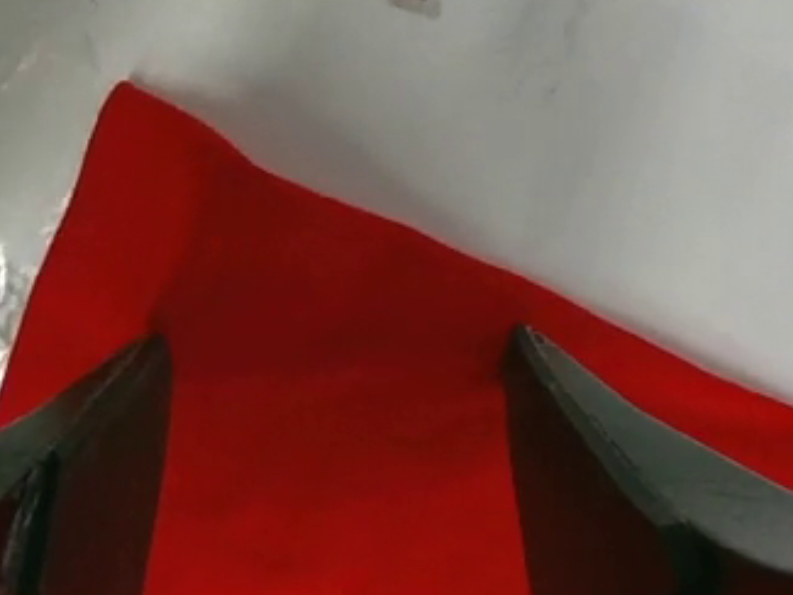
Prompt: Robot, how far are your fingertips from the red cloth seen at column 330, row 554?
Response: 3.7 cm

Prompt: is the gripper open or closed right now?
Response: it's open, with a wide gap between the fingers.

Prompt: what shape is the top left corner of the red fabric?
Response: a slightly rounded point

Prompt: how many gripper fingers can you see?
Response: there are two gripper fingers in view.

